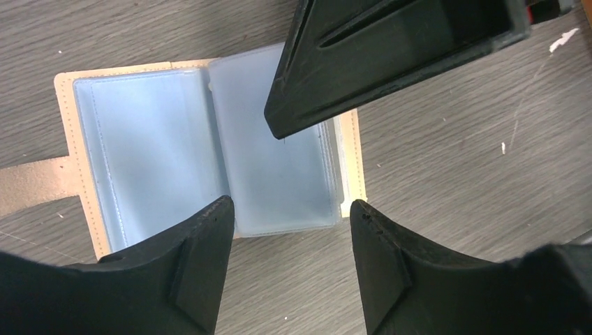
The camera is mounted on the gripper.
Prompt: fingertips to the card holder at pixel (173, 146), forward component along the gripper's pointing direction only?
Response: about 3.3 centimeters

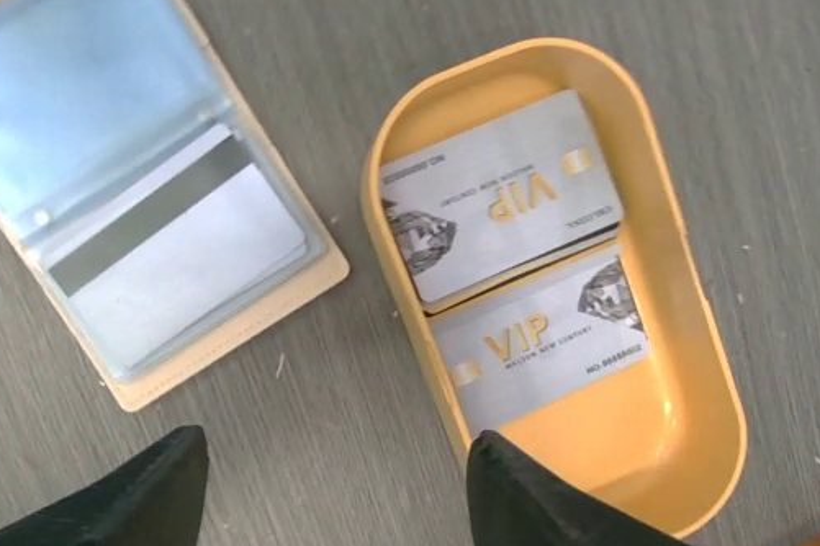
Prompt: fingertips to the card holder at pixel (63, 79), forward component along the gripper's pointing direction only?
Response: about 16.2 centimeters

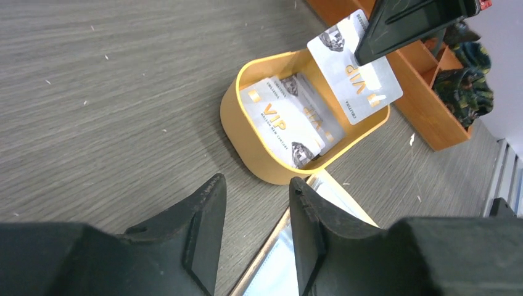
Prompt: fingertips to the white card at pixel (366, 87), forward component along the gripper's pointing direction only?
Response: about 11.2 centimeters

